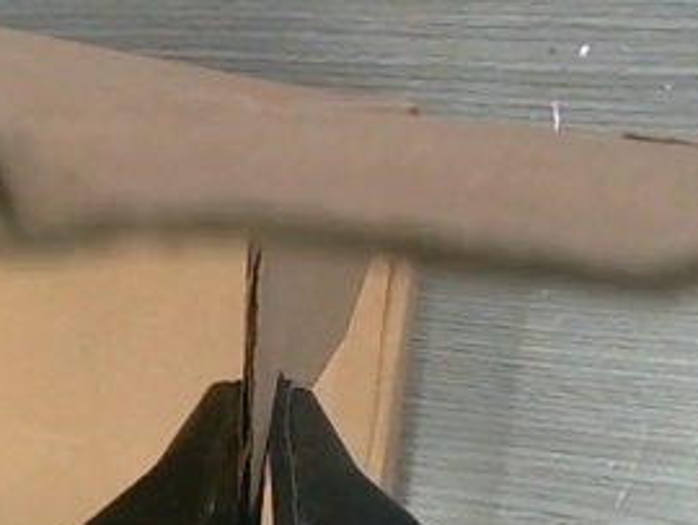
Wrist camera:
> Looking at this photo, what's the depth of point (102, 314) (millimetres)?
around 315 mm
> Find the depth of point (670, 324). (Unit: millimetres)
around 303 mm
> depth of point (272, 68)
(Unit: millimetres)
around 324 mm
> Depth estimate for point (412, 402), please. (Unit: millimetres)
around 313 mm
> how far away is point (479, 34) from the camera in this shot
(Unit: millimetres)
around 315 mm
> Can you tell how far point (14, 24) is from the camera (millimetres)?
around 339 mm
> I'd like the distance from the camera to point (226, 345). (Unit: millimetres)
around 306 mm
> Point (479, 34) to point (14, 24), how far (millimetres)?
around 156 mm
